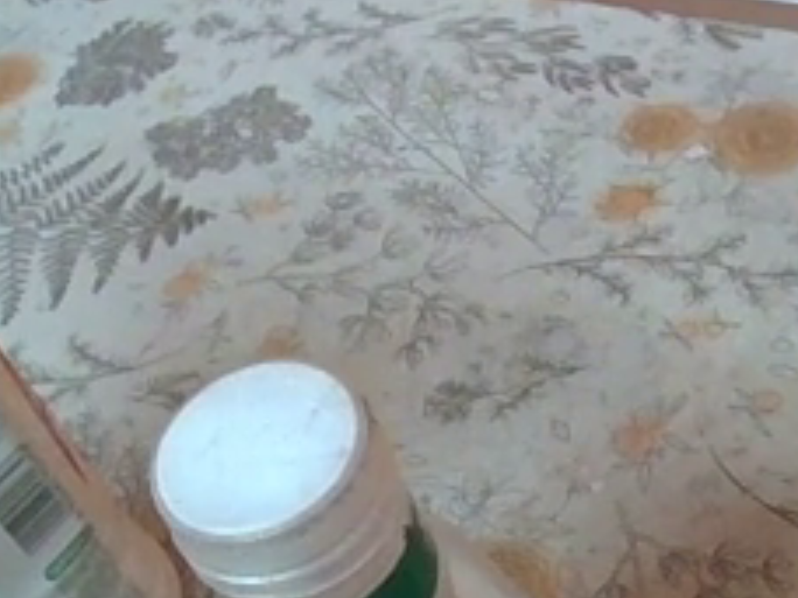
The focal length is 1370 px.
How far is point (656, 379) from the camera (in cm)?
43.4
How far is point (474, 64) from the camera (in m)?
0.556
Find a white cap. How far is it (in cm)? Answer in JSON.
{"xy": [281, 494], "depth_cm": 22.4}
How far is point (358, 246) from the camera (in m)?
0.502
